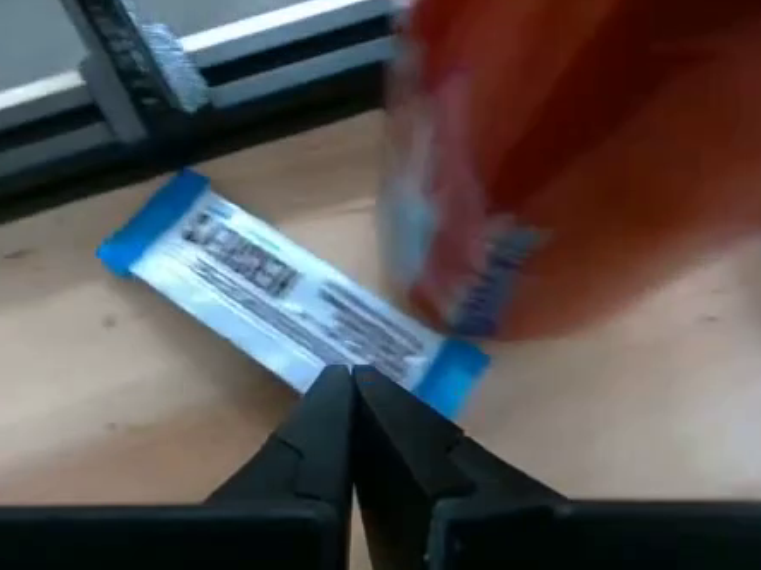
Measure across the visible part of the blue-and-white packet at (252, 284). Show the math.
Physical size ≈ 9.3 cm
Edge pixels: (137, 212), (456, 413)
Size in pixels = sqrt((456 - 137)^2 + (413 - 212)^2) = 377 px
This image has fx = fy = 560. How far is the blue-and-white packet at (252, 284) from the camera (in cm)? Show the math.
Depth = focal length * physical size / size in pixels = 560 * 9.3 / 377 = 13.8 cm
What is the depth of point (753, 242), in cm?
13.8
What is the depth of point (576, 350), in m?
0.133
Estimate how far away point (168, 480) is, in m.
0.130
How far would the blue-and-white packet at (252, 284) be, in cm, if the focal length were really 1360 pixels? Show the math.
Depth = focal length * physical size / size in pixels = 1360 * 9.3 / 377 = 33.5 cm
